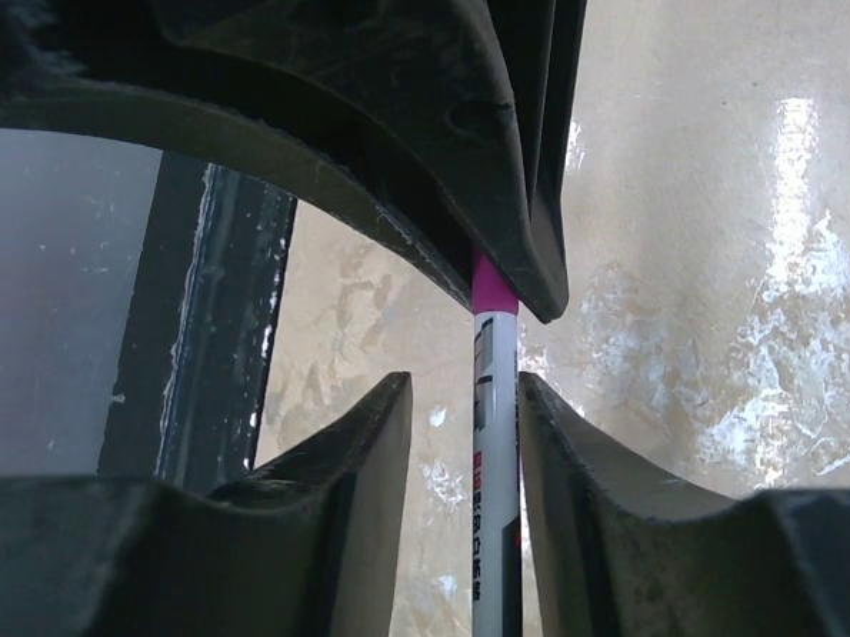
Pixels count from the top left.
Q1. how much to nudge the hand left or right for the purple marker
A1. 0.7cm to the right

